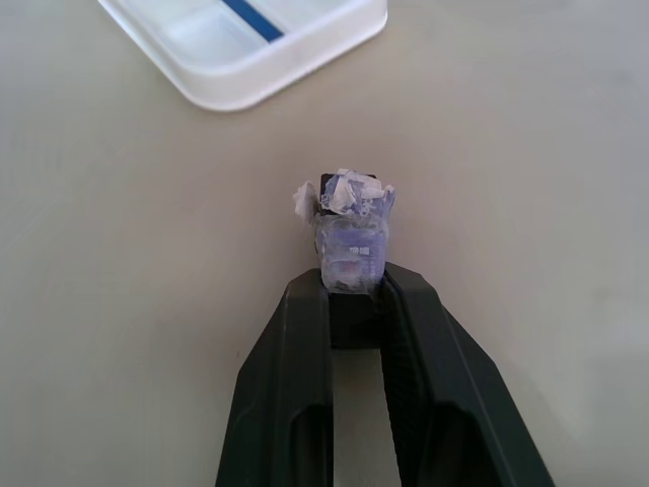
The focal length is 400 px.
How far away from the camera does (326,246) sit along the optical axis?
8.6 cm

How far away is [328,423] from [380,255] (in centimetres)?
3.8

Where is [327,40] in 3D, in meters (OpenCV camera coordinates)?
(0.003, -0.081, 0.158)

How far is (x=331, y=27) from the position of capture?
155mm

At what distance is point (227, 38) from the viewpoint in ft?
0.568

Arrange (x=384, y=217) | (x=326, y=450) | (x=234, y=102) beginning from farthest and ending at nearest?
1. (x=234, y=102)
2. (x=384, y=217)
3. (x=326, y=450)

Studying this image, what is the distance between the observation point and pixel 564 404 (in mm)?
104

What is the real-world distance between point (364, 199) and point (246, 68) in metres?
0.089

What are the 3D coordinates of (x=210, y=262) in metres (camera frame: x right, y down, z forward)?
(-0.035, 0.006, 0.128)

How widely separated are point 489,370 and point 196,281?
90mm

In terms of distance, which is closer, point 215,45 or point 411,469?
point 411,469

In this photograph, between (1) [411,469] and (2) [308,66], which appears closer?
(1) [411,469]

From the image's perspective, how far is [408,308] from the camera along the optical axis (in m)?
0.071

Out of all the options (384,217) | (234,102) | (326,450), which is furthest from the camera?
(234,102)

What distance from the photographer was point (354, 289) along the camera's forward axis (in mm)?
84

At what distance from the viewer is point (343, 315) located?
84 mm

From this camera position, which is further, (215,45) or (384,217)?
(215,45)

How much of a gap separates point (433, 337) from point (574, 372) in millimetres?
68

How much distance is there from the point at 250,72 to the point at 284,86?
0.019 meters

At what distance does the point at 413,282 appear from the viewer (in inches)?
3.20

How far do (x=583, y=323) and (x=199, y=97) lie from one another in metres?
0.153

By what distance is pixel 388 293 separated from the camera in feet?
0.260

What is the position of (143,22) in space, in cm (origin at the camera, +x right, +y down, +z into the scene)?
(-7.4, -9.3, 16.8)
